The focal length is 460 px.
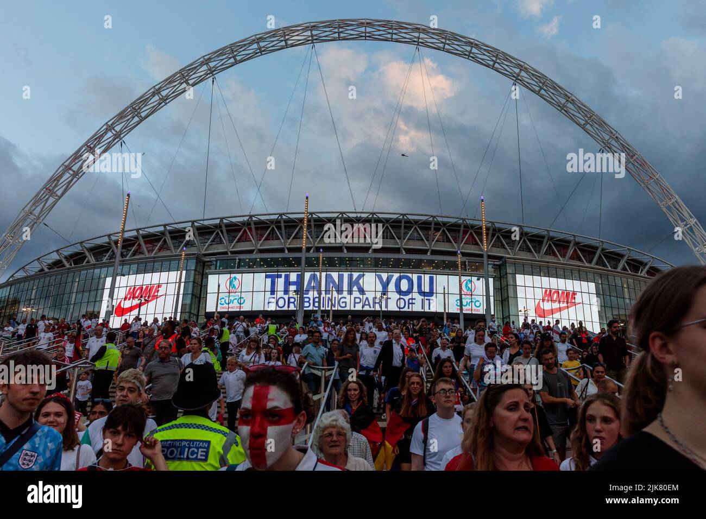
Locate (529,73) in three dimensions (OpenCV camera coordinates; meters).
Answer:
(17.18, -18.19, 45.03)

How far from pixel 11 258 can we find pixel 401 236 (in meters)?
42.6

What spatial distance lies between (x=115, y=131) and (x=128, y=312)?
75.3ft

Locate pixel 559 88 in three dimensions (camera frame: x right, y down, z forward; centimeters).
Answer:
(2057, -1705, 4597)

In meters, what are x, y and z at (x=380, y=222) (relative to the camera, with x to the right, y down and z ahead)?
(3.55, -4.81, 59.75)

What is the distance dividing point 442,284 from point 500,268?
8.83m

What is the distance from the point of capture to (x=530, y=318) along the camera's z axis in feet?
185

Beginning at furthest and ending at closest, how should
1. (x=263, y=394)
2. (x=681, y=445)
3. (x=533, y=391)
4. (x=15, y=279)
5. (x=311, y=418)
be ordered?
(x=15, y=279)
(x=533, y=391)
(x=311, y=418)
(x=263, y=394)
(x=681, y=445)

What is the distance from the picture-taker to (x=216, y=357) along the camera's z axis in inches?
498

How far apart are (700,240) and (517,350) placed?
46.3 metres

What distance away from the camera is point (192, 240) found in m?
61.7

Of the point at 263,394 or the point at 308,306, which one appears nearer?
the point at 263,394

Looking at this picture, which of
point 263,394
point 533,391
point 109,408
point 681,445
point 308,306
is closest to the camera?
point 681,445

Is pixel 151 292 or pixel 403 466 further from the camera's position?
pixel 151 292

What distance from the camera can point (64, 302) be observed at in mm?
62438

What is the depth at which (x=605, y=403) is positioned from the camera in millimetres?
3805

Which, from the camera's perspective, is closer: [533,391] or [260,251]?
[533,391]

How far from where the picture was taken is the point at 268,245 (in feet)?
197

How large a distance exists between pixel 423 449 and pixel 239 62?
4726 cm

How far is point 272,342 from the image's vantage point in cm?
1686

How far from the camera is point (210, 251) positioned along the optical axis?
60750mm

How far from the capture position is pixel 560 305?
189ft

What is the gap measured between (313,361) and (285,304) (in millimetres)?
44832
